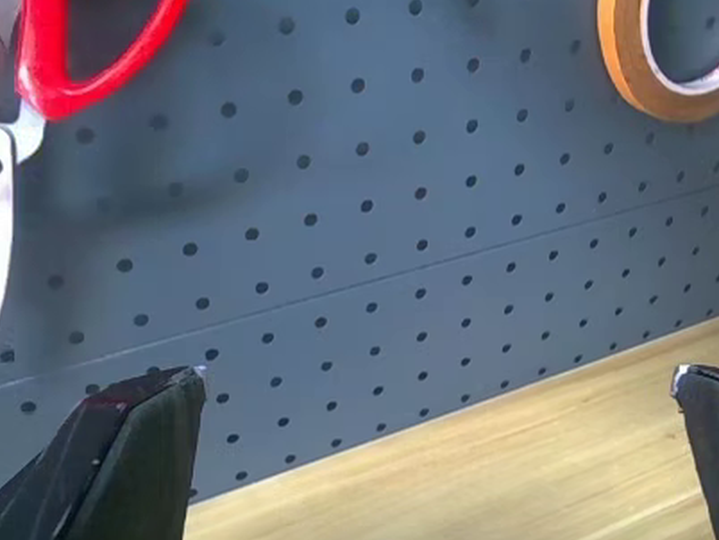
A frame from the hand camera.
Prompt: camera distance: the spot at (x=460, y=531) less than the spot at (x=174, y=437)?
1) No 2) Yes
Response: 1)

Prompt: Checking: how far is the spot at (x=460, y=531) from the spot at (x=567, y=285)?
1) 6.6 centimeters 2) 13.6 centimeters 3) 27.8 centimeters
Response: 2)

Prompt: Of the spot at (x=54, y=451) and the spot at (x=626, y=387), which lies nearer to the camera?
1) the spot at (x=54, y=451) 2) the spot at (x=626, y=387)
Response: 1)

